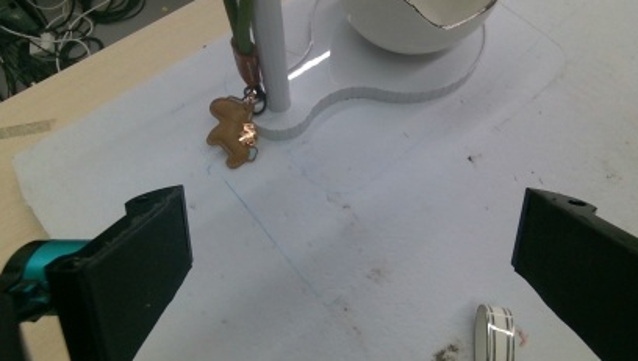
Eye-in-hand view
Prompt: Who is nearer to the camera, the surface at <265, 74> or the surface at <441, 164>?
[1] the surface at <265, 74>
[2] the surface at <441, 164>
Response: 1

Prompt: What's the as-the-crow-flies distance from the surface at <265, 74> to the surface at <246, 228>?
[1] 117 millimetres
[2] 233 millimetres
[3] 82 millimetres
[4] 165 millimetres
Response: 1

Prompt: Checking: how far is the surface at <246, 228> from my camera right now?
[1] 541 millimetres
[2] 1123 millimetres
[3] 261 millimetres
[4] 2331 millimetres
Response: 3

Prompt: Which is nearer to the camera, would you say: the surface at <440, 66> or the surface at <352, 296>?
[1] the surface at <440, 66>
[2] the surface at <352, 296>
Response: 2

Prompt: What distance separates the surface at <401, 210> from the camera?
[1] 1178 millimetres
[2] 268 millimetres
[3] 562 millimetres
Response: 2

Prompt: Using depth, how far is the surface at <440, 66> from the surface at <401, 210>?
[1] 502 millimetres
[2] 140 millimetres
[3] 74 millimetres
[4] 265 millimetres
Response: 2

Prompt: In this picture, how far from the camera is the surface at <433, 205>?
[1] 270 millimetres
[2] 188 millimetres
Response: 1

